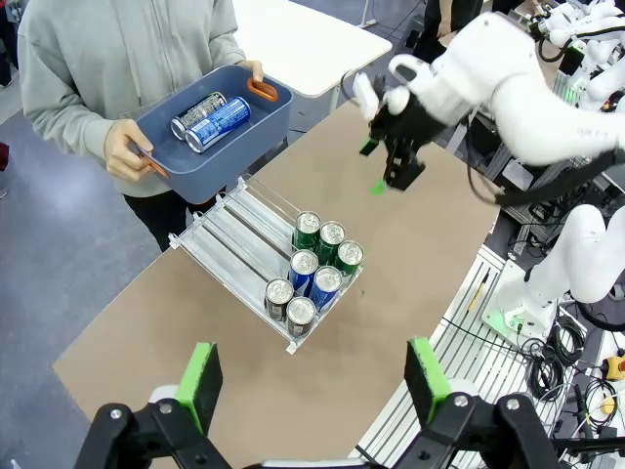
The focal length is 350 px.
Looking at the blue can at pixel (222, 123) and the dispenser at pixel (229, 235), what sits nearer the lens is the blue can.
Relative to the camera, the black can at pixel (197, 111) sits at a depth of 63 centimetres.
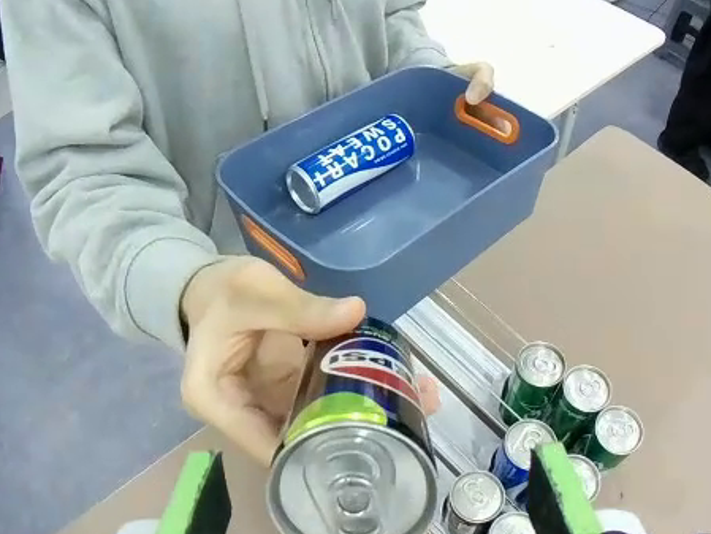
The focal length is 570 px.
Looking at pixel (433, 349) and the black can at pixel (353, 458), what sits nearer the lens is the black can at pixel (353, 458).
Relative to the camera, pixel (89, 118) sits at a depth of 42 centimetres.
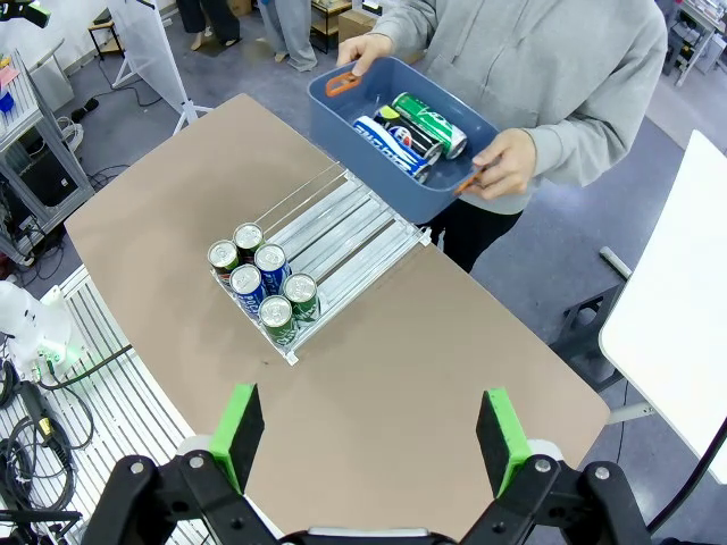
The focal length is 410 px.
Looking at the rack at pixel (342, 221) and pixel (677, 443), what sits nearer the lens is the rack at pixel (342, 221).
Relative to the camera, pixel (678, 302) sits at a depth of 82 centimetres.
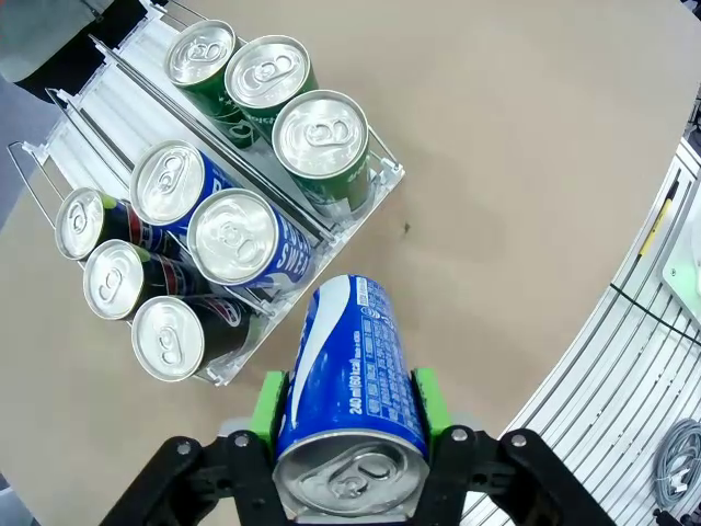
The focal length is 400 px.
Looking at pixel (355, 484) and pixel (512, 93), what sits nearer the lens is pixel (355, 484).
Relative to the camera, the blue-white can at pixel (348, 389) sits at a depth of 11 centimetres.
